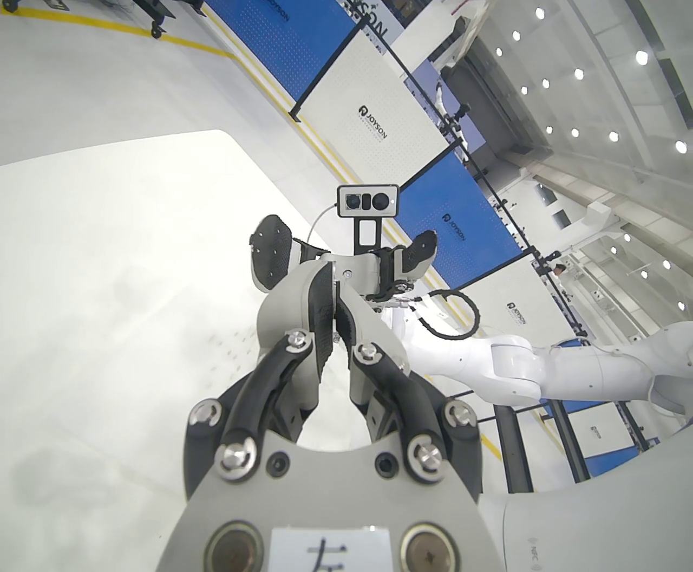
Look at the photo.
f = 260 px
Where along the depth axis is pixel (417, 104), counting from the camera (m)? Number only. 2.527
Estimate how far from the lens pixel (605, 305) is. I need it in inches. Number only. 175.4
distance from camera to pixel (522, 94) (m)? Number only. 5.250
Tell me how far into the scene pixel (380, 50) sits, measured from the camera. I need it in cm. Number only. 237.8
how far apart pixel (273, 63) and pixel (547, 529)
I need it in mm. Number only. 3728
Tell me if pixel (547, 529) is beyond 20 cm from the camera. yes
